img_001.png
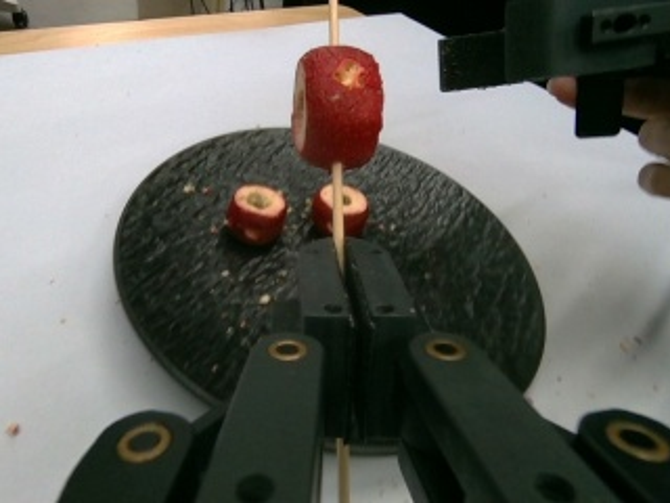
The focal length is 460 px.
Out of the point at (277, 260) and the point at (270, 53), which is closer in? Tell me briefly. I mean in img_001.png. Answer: I'd say the point at (277, 260).
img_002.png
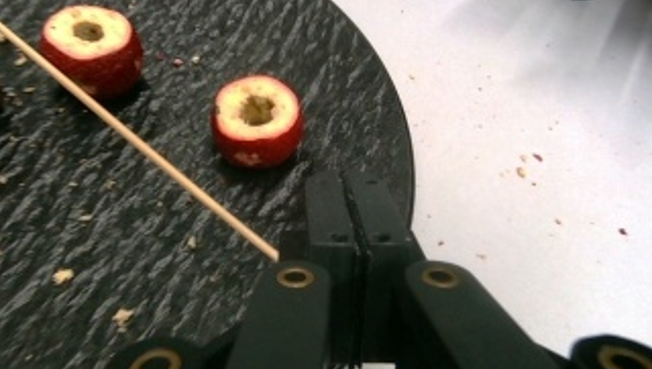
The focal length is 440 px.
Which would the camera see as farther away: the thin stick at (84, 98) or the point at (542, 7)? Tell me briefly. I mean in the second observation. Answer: The more distant is the point at (542, 7).
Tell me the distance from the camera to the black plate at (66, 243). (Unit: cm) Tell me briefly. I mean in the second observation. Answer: 11.9 centimeters, roughly.
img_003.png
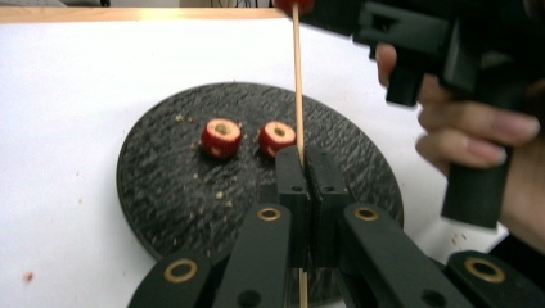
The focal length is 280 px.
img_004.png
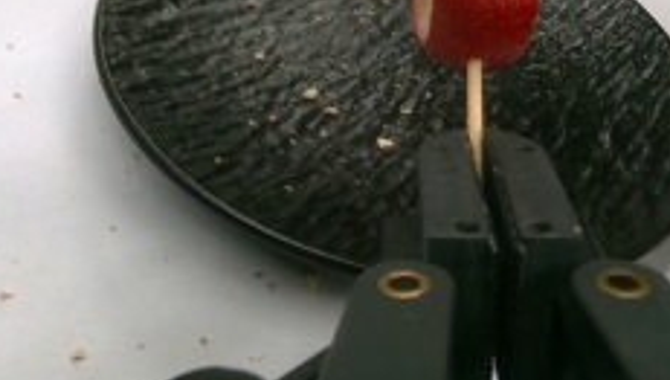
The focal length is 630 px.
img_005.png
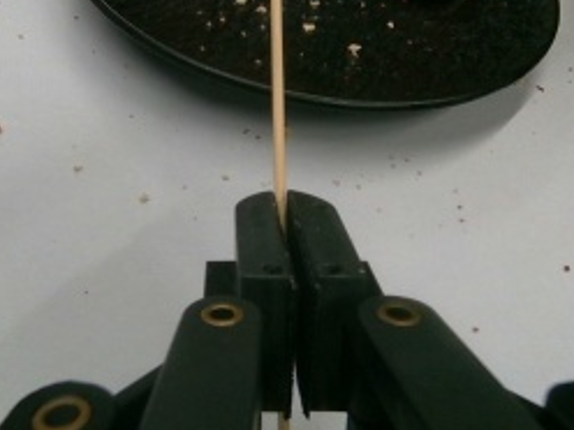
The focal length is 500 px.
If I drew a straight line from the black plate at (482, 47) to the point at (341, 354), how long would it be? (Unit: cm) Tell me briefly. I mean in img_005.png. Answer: Somewhere around 16.2 centimeters.
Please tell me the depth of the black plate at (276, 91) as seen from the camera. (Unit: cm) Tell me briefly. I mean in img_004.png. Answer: That's 20.0 centimeters.
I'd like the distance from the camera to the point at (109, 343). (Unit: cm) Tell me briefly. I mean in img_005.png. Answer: It's about 12.6 centimeters away.
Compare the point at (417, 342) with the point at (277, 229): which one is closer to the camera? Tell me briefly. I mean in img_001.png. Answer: It looks like the point at (417, 342) is nearer.
